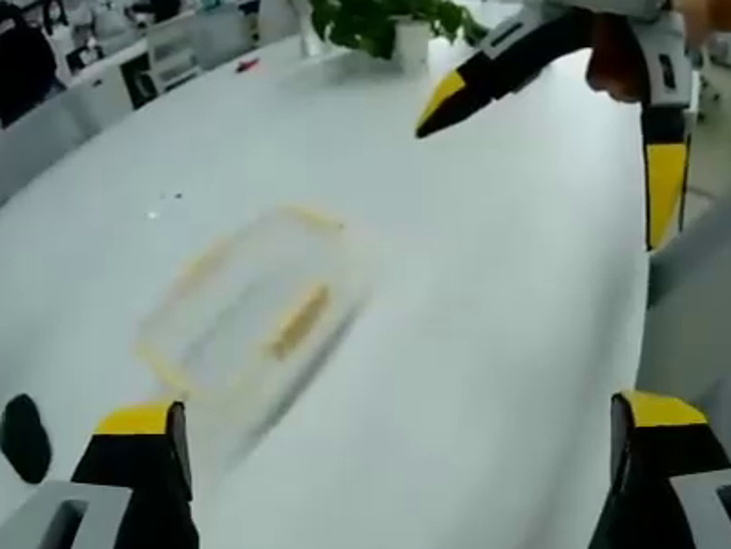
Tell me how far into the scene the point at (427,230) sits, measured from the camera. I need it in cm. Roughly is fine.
About 40 centimeters.
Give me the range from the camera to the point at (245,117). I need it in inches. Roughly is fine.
About 27 inches.
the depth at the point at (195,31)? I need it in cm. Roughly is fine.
About 208 centimeters.
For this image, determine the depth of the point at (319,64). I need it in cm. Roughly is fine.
About 88 centimeters.
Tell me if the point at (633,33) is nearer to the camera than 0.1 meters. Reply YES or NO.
NO.
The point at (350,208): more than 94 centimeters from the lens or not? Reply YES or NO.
NO.
